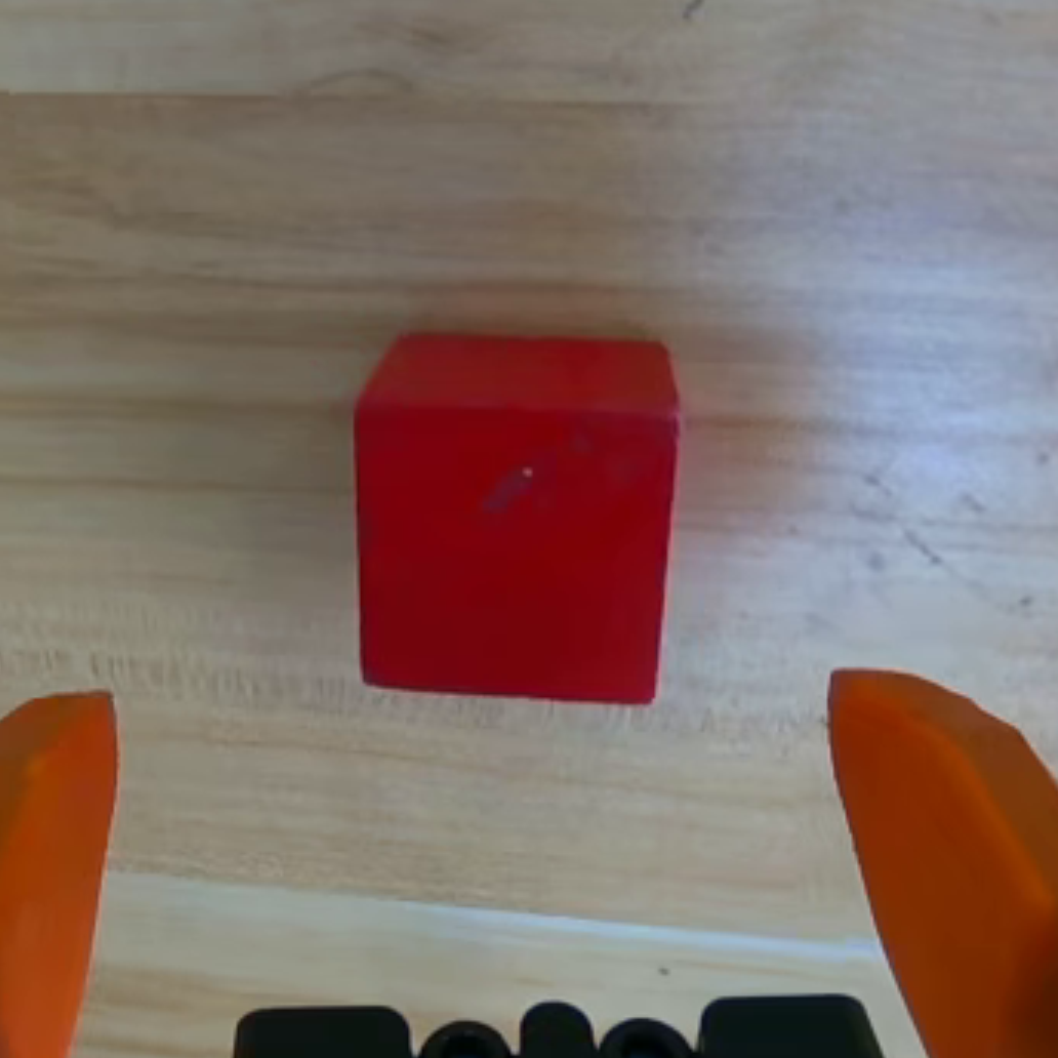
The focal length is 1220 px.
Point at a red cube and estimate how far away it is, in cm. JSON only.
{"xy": [515, 462], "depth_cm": 14.8}
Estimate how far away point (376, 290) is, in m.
0.182
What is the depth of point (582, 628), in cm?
15.7
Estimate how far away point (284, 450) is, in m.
0.195
